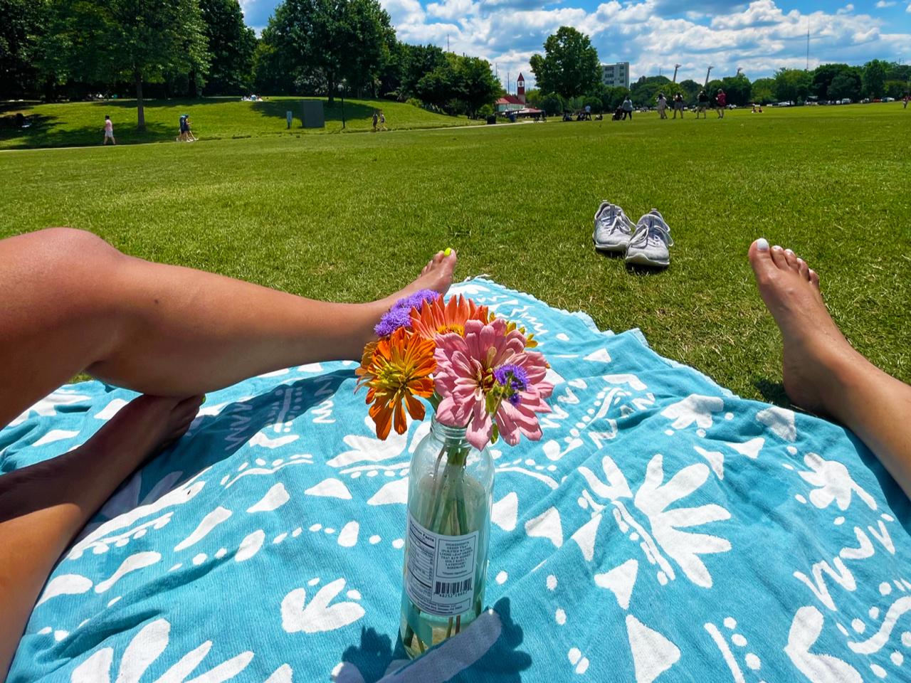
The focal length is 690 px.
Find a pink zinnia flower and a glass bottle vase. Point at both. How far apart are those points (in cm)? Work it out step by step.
Pink zinnia flower: at (485, 386), depth ~ 45.2 cm
Glass bottle vase: at (445, 537), depth ~ 51.6 cm
Offset in the image plane ~ 12.0 cm
Depth offset = 51.6 - 45.2 = 6.4 cm
Distance = sqrt(offset in the image plane**2 + depth offset**2) = sqrt(12.0**2 + 6.4**2) = 13.6 cm
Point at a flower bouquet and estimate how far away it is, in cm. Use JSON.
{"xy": [455, 444], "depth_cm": 48.5}
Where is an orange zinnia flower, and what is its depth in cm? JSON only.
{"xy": [396, 379], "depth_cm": 46.1}
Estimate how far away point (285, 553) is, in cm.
72.6
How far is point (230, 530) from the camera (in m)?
0.764
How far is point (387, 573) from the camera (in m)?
0.712
